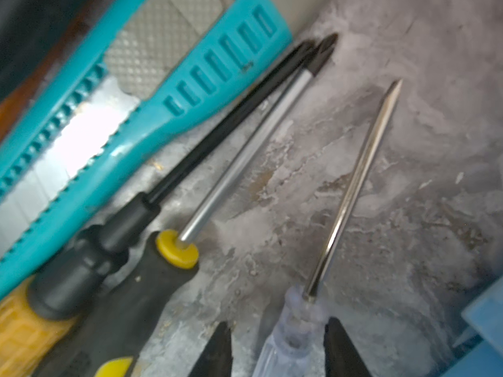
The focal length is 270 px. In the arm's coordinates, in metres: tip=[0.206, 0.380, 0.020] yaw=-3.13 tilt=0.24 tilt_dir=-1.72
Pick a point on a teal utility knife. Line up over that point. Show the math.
Teal utility knife: at (212, 7)
Spot straight below the gripper: (269, 319)
Gap right in the image ≈ -0.013 m
Gap up in the image ≈ 0.094 m
Image right, in the arm's axes = (cos(yaw), sin(yaw)) = (cos(-3.13), sin(-3.13)) = (-1.000, -0.012)
Image up, in the arm's axes = (-sin(yaw), cos(yaw)) = (0.012, -1.000)
Move = gap right × image right + gap up × image up = -0.013 × (-1.000, -0.012) + 0.094 × (0.012, -1.000) = (0.014, -0.094) m
Target = tip + move = (0.206, 0.380) + (0.014, -0.094) = (0.220, 0.286) m
Length of the move = √(0.014² + (-0.094)²) = 0.095 m
Lined up already (within 0.02 m)? 0.095 ≥ 0.02, so no
